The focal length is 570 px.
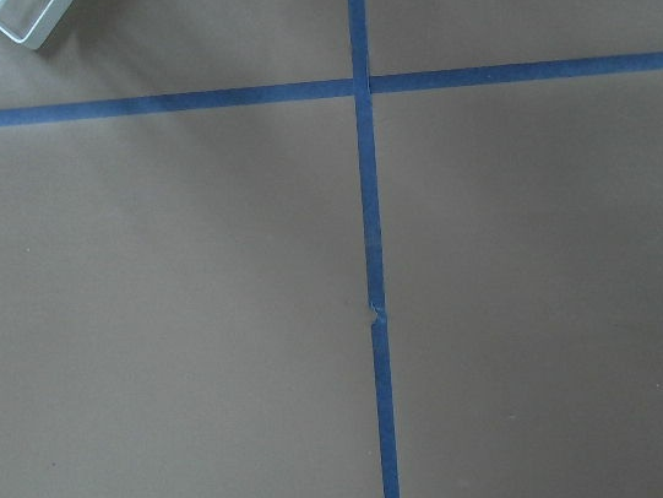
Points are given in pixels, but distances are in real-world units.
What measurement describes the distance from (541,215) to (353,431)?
0.171m

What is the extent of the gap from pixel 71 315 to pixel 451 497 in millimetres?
259

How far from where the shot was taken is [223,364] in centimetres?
35.0

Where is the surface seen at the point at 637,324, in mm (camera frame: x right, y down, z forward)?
(181, 45, 329)

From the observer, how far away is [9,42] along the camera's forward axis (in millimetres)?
347

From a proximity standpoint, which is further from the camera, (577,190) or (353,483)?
(353,483)

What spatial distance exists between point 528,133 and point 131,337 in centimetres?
26.7

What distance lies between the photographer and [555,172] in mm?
327

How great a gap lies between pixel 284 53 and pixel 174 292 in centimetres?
15.6

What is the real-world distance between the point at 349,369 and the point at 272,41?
0.199m

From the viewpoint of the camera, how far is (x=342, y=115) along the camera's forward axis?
0.334m

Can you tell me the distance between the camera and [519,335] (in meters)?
0.335

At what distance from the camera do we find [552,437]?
337mm

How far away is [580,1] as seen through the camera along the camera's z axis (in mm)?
320

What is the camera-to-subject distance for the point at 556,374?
335 millimetres

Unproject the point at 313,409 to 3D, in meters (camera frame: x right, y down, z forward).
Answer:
(-0.011, 0.098, 0.347)

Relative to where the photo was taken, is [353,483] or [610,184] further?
[353,483]

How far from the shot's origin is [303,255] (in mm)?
342

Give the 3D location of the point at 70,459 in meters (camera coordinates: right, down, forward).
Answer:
(-0.164, 0.132, 0.361)

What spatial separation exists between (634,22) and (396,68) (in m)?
0.136
